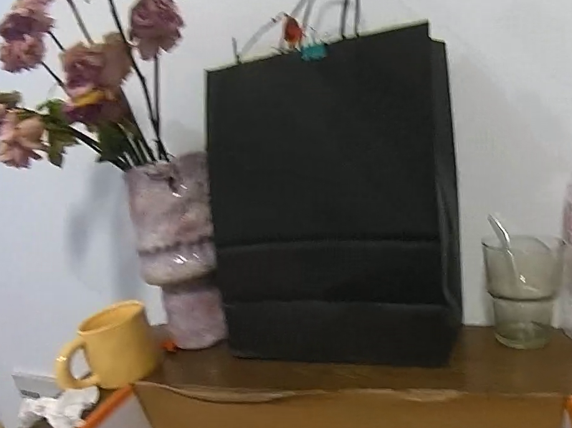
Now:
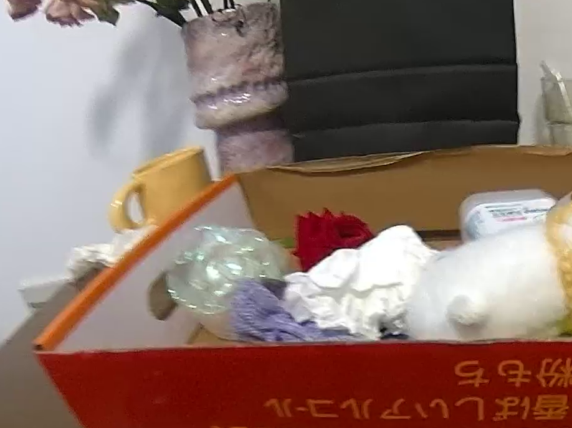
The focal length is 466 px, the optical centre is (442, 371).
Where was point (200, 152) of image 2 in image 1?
[141, 311]
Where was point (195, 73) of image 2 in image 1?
[135, 226]
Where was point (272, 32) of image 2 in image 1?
[207, 185]
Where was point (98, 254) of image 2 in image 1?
[44, 409]
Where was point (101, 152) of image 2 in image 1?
[77, 270]
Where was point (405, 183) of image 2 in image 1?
[280, 421]
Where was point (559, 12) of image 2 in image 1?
[510, 155]
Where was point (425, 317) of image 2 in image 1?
out of view
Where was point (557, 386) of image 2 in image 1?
out of view
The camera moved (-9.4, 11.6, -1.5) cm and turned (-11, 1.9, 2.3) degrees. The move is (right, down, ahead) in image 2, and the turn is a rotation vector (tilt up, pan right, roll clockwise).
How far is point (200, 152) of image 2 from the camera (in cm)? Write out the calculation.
In image 1: (141, 311)
Lens distortion: too large to triangulate
Estimated depth ≈ 43.7 cm
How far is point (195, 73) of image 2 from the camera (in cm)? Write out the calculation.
In image 1: (135, 226)
Lens distortion: too large to triangulate
Estimated depth ≈ 40.6 cm
